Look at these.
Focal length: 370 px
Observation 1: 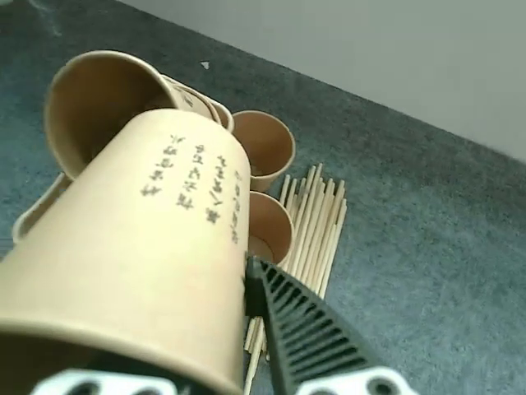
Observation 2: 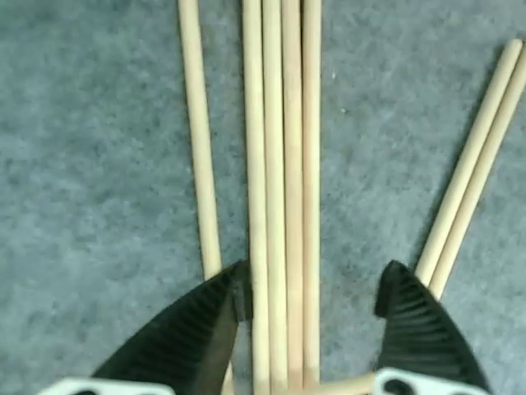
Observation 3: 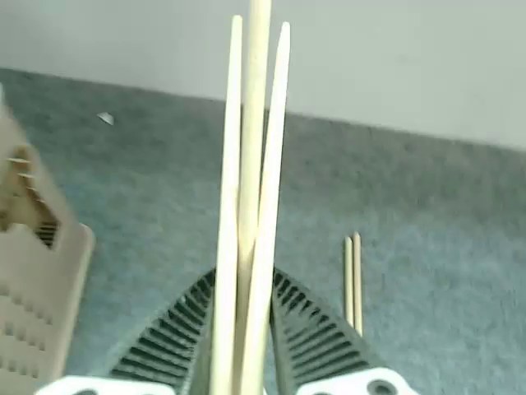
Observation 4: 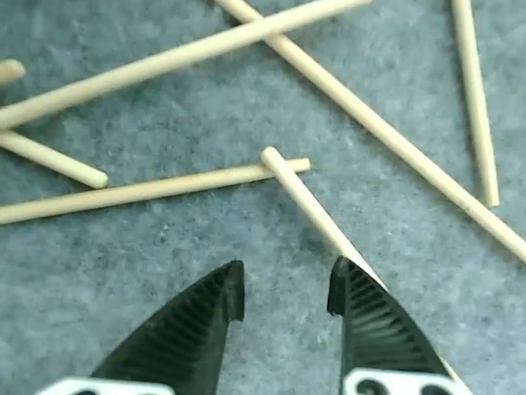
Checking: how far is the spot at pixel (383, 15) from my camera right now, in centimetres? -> roughly 12.7 centimeters
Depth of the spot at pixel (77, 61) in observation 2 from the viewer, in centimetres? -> roughly 10.7 centimeters
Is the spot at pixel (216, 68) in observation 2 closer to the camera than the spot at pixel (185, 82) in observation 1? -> yes
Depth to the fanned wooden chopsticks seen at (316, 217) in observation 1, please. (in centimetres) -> roughly 41.7 centimeters
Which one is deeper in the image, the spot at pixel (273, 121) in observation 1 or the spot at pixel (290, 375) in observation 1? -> the spot at pixel (273, 121) in observation 1
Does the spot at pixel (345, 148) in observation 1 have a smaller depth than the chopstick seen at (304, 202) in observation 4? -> no
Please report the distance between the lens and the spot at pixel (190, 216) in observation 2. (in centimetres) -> roughly 12.0 centimeters
